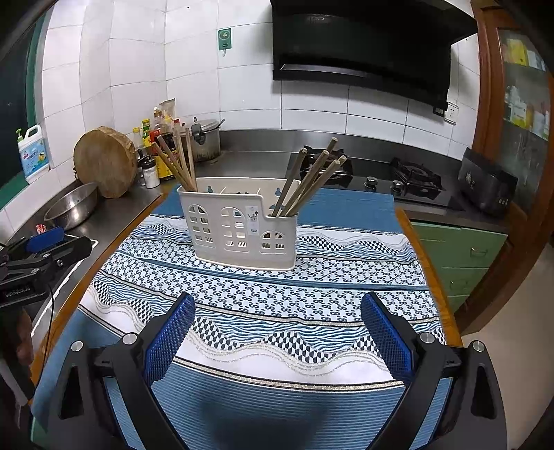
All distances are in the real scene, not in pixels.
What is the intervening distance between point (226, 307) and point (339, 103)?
1008mm

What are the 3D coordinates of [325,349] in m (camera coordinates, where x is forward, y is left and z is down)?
(0.252, -0.066, 0.153)

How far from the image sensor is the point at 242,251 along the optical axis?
1.155 ft

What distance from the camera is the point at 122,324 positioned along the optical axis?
265 millimetres

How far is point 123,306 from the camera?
0.294m

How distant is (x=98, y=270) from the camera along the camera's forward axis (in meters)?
0.360

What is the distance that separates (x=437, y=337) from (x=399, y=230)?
28.0 cm

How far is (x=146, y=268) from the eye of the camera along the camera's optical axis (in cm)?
36.1

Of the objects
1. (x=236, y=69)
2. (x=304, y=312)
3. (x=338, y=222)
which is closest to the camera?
(x=304, y=312)

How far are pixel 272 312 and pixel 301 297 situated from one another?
51 mm

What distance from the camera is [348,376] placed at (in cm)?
21.8

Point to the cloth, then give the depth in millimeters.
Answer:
(312, 287), 337 millimeters

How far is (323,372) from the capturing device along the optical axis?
22.6 centimetres

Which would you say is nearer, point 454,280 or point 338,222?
point 338,222

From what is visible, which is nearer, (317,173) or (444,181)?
(317,173)

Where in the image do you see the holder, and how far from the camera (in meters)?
(242,232), 0.327 meters

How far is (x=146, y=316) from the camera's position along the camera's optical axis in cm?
28.3

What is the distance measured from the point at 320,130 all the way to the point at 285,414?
3.584 ft

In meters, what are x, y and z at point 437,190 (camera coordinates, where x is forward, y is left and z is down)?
(0.725, -0.707, -0.197)
